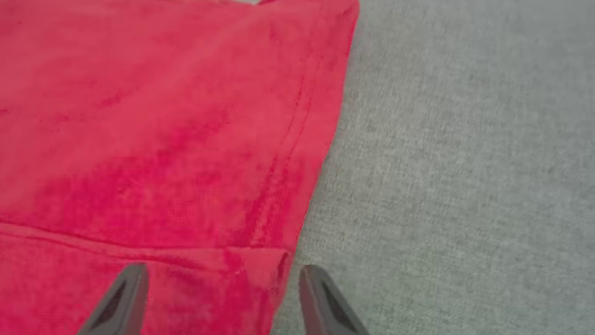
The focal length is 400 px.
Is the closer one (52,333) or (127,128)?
(52,333)

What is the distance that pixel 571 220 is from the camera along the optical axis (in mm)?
161

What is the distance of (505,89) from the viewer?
0.642ft

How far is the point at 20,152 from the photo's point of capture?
0.156 meters

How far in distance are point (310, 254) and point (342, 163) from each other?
4.1cm

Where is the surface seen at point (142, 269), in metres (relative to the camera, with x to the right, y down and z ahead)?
(-0.038, 0.025, 0.093)

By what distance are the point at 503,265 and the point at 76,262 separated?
149 millimetres

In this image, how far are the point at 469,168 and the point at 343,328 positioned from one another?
10.6cm

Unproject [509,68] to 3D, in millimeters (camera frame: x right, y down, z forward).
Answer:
(94, -44, 204)

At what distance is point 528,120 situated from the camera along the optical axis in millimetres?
186

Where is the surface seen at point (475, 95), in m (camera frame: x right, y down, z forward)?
(0.075, -0.030, 0.192)

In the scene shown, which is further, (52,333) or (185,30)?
(185,30)

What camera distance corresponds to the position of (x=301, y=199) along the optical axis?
149mm

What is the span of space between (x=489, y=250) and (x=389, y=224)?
34 millimetres

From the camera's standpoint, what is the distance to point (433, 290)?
0.143 meters

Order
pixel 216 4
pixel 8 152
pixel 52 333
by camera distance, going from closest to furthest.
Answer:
pixel 52 333 < pixel 8 152 < pixel 216 4

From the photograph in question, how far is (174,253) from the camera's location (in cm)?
13.1

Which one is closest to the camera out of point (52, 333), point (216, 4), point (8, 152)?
point (52, 333)

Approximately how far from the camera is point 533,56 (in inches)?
8.25

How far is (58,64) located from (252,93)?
103 mm

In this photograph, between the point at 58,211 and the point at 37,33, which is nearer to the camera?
the point at 58,211

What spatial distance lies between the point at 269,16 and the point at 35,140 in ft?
0.395

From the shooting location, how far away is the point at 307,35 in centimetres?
18.7
